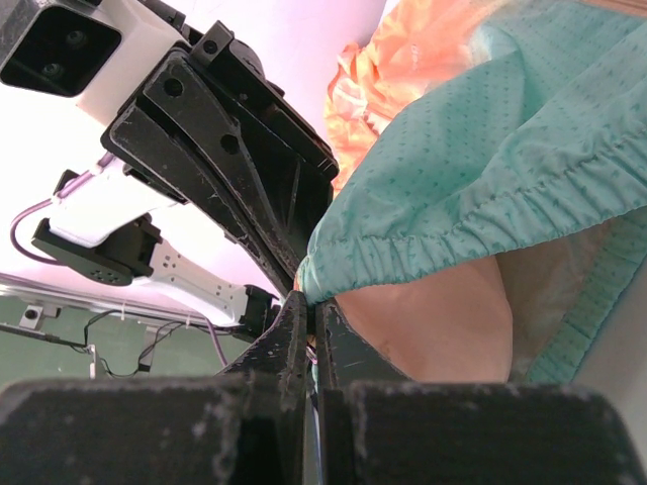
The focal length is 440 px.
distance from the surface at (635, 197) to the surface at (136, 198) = 14.3 inches
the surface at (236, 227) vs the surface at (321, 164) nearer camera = the surface at (236, 227)
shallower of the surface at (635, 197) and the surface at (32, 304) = the surface at (635, 197)
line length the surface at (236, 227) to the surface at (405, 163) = 3.0 inches
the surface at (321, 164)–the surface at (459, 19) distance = 11.1 inches
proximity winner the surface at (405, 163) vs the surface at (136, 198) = the surface at (405, 163)
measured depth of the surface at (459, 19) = 16.3 inches
